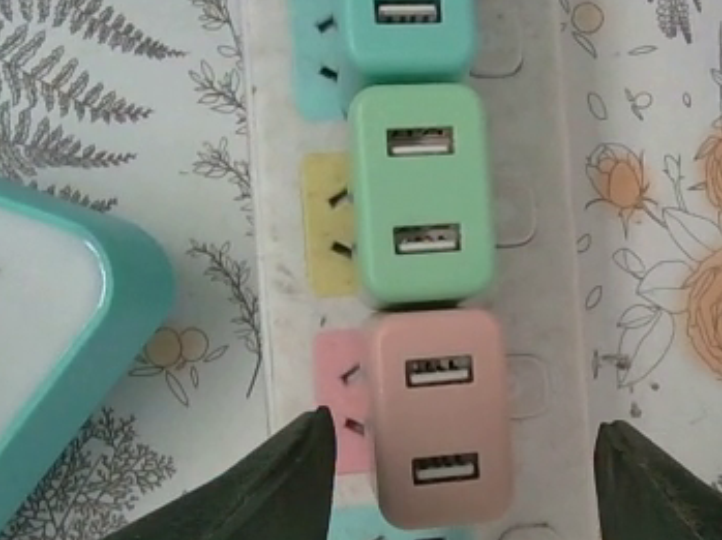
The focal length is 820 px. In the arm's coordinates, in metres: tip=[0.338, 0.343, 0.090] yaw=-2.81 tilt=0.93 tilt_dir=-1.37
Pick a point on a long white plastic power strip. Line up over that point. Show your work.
Long white plastic power strip: pixel (536, 108)
Spot straight below the gripper: (463, 436)
Gap right in the image ≈ 0.024 m
Gap up in the image ≈ 0.077 m
Image right, in the arm's axes = (cos(yaw), sin(yaw)) = (cos(-2.81), sin(-2.81)) = (-0.946, -0.326)
Image up, in the arm's axes = (-sin(yaw), cos(yaw)) = (0.326, -0.946)
Move = gap right × image right + gap up × image up = 0.024 × (-0.946, -0.326) + 0.077 × (0.326, -0.946) = (0.002, -0.081) m
Goal = tip + move = (0.338, 0.343) + (0.002, -0.081) = (0.340, 0.262) m
Length of the move = √(0.002² + (-0.081)²) = 0.081 m
Already lined up (within 0.02 m)? 0.081 ≥ 0.02, so no
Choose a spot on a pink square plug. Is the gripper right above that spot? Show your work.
Pink square plug: pixel (439, 418)
Spot straight below the gripper: (463, 436)
Gap right in the image ≈ -0.004 m
Gap up in the image ≈ 0.004 m
Image right, in the arm's axes = (cos(yaw), sin(yaw)) = (cos(-2.81), sin(-2.81)) = (-0.946, -0.326)
Image up, in the arm's axes = (-sin(yaw), cos(yaw)) = (0.326, -0.946)
Move = gap right × image right + gap up × image up = -0.004 × (-0.946, -0.326) + 0.004 × (0.326, -0.946) = (0.005, -0.002) m
Goal = tip + move = (0.338, 0.343) + (0.005, -0.002) = (0.343, 0.341) m
Length of the move = √(0.005² + (-0.002)²) = 0.005 m
Lined up (within 0.02 m)? 0.005 < 0.02, so yes
